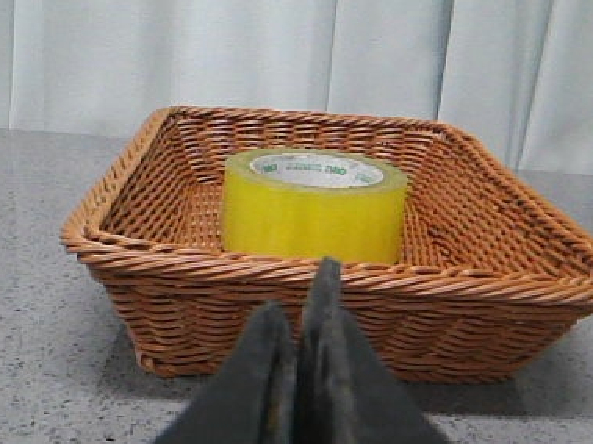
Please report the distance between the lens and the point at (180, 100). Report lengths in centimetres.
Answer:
78.3
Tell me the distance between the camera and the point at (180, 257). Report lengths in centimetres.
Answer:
29.8
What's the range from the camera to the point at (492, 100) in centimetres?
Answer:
78.3
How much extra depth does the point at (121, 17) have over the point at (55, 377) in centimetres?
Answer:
41.2
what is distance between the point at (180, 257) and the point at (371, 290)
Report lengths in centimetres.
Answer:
7.5
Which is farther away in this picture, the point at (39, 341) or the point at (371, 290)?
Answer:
point at (39, 341)
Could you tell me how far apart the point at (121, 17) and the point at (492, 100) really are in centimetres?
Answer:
38.2
